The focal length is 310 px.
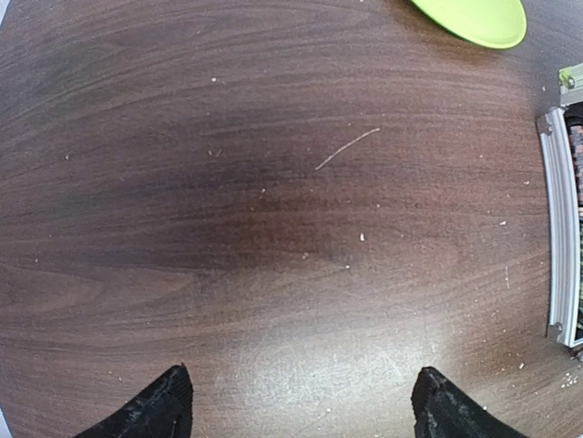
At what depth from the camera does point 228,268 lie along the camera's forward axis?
0.194 m

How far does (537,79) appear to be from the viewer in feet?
0.720

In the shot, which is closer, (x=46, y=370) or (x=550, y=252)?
(x=46, y=370)

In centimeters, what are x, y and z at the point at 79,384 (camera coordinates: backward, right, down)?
(-18.2, -17.8, 12.7)

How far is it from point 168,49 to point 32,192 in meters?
0.162

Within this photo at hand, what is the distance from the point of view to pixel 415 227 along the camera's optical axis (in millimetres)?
203

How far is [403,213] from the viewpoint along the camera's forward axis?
0.666 ft

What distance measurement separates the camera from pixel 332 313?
0.647ft

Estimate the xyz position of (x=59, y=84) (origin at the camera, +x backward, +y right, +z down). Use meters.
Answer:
(-0.190, -0.208, -0.124)

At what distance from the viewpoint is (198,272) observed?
193 mm

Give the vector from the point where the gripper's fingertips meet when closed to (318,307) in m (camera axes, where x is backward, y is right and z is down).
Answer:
(-0.104, 0.011, -0.001)

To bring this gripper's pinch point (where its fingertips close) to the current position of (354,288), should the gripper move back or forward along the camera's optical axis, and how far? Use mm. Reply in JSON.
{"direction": "forward", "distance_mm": 106}

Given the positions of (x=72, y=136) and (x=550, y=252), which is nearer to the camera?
(x=72, y=136)

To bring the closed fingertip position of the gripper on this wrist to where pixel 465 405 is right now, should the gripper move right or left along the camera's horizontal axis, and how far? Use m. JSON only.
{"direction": "right", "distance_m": 0.043}

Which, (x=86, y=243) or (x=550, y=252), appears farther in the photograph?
(x=550, y=252)

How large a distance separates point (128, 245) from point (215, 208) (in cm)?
6.8

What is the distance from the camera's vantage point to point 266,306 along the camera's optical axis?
0.639ft

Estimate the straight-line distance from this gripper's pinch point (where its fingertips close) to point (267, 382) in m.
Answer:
0.115

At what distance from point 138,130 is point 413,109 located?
0.203 m

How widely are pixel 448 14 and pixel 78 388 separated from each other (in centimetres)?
45.2

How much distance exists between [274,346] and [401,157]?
156mm

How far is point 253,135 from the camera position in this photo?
199 mm

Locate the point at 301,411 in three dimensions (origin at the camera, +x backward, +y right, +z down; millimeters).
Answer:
(-193, 1, 131)

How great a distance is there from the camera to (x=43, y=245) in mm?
185

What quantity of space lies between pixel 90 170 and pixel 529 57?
0.416 metres
